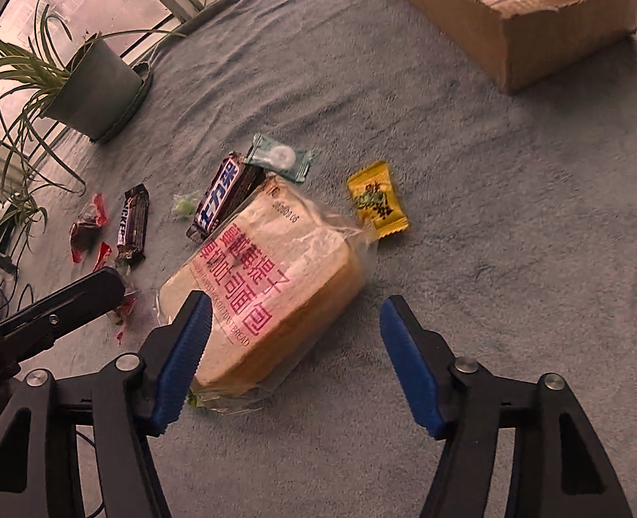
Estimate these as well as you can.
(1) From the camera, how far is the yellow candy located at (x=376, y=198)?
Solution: approximately 180 mm
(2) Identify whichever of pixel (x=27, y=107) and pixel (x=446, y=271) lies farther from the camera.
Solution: pixel (x=27, y=107)
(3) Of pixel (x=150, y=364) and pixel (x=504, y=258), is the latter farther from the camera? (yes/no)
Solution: yes
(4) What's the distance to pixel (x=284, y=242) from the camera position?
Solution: approximately 158 mm
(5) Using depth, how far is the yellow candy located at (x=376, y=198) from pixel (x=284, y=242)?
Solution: approximately 59 mm
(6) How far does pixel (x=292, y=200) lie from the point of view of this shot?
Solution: approximately 166 mm
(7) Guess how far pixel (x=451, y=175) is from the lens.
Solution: approximately 172 mm
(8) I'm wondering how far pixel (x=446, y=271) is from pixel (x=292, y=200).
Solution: approximately 88 mm
